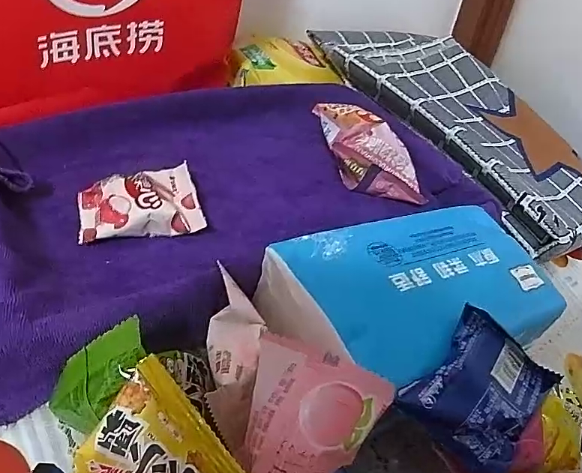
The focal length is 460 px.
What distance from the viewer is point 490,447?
14.6 centimetres

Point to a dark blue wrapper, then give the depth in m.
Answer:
(479,398), 0.153 m

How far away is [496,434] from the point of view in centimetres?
14.9

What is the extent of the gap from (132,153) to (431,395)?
0.915 ft

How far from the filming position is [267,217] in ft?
1.004

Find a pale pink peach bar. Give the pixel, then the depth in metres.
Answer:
[304, 432], 0.147 metres

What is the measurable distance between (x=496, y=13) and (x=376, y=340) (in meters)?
0.680

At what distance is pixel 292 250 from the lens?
0.201m

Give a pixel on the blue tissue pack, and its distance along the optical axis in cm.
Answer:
(415, 282), 20.0 cm

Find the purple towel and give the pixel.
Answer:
(70, 297)

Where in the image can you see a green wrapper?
(97, 371)

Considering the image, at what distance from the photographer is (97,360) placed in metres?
0.152

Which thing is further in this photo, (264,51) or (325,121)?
(264,51)

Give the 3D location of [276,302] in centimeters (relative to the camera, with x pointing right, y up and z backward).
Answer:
(-0.6, -2.9, -20.1)

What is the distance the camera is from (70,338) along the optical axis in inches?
6.70

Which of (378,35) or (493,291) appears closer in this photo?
(493,291)

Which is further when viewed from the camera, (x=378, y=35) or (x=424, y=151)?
(x=378, y=35)

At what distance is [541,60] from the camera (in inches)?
23.92

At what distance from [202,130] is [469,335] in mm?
279

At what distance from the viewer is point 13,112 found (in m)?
0.299

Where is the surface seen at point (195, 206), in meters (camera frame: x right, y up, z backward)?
(-0.057, 0.019, -0.275)

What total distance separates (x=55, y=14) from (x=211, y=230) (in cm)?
19.7
